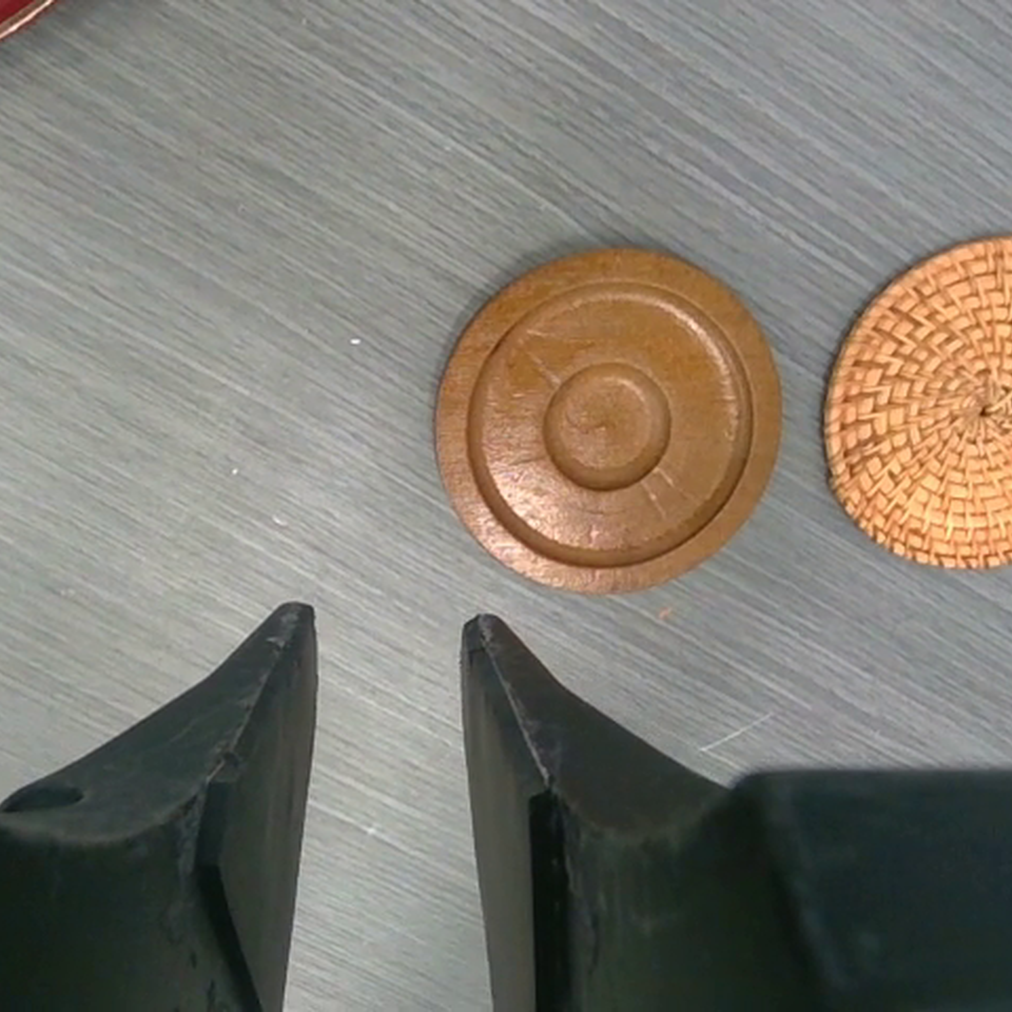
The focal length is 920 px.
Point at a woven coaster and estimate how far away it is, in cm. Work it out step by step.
Location: (996, 378)
Endpoints: (991, 239), (991, 566)
Size in the image = 566 - 239 = 327 px
Actual size ≈ 10.6 cm
Depth = focal length * actual size / size in the image = 920 * 10.6 / 327 = 29.8 cm
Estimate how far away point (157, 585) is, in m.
0.309
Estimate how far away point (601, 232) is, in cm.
28.3
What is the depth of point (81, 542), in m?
0.305
